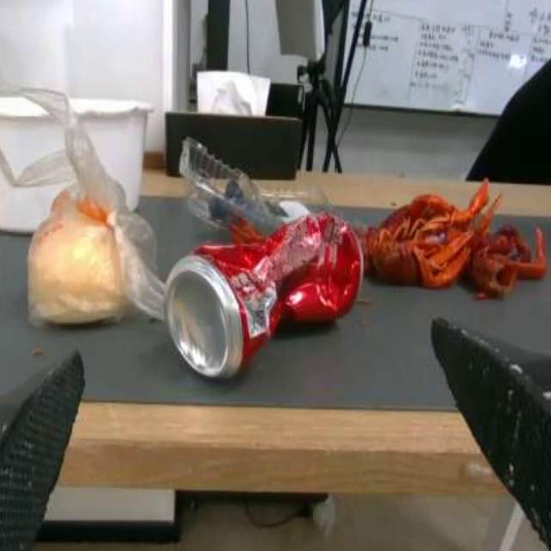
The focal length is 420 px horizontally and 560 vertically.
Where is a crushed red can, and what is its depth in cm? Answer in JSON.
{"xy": [229, 293], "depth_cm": 21.5}
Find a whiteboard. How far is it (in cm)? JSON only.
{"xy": [445, 54], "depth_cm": 235.6}
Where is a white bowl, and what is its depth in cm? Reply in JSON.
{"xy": [28, 136], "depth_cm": 36.6}
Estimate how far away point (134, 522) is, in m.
1.165
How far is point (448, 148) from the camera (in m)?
2.732
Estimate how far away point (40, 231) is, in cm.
27.8
